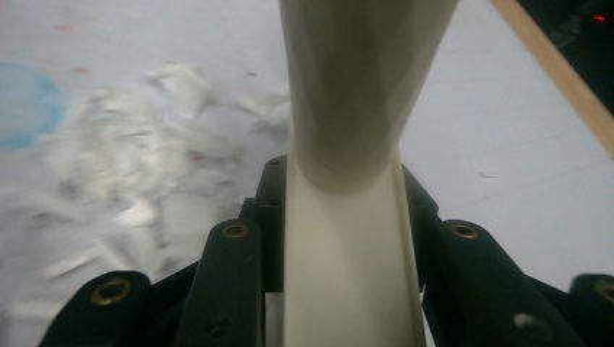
depth difference (pixel (590, 145) farther than the cream handle at (346, 253)) = 181 millimetres
sensor-to-pixel (196, 100) distance = 160 millimetres
pixel (582, 52) vs pixel (467, 161) nearer = Pixel (467, 161)
